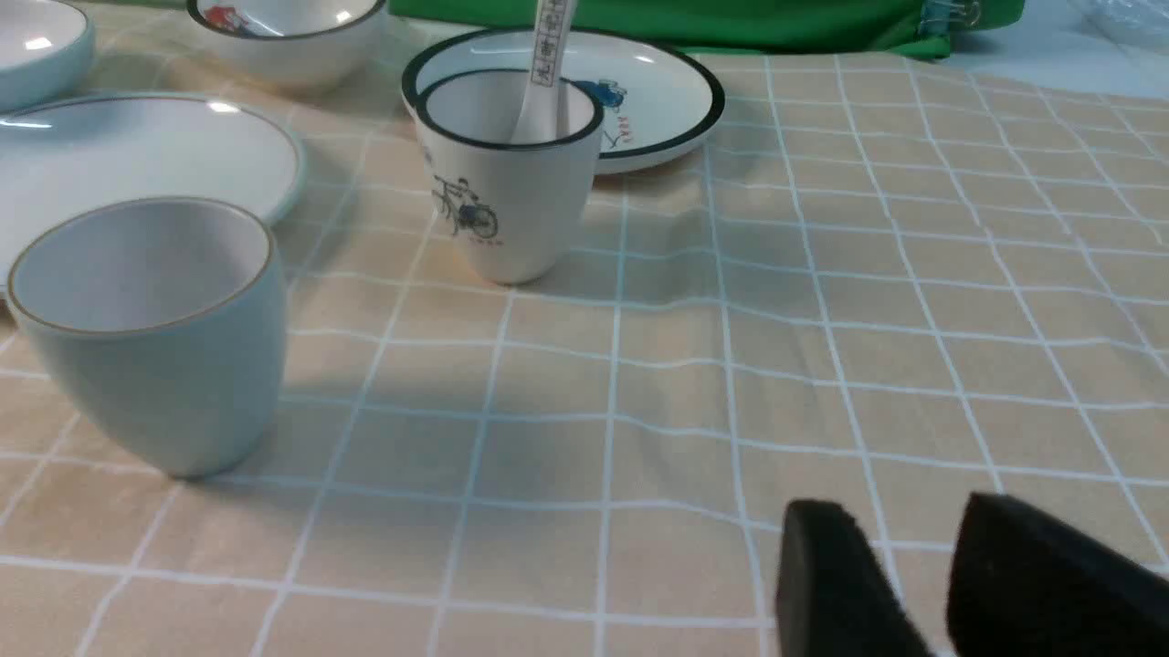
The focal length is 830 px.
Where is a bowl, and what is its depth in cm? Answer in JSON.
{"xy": [294, 42], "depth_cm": 44.8}
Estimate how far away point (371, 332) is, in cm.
34.2
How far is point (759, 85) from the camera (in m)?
0.565
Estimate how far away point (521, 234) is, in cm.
34.5
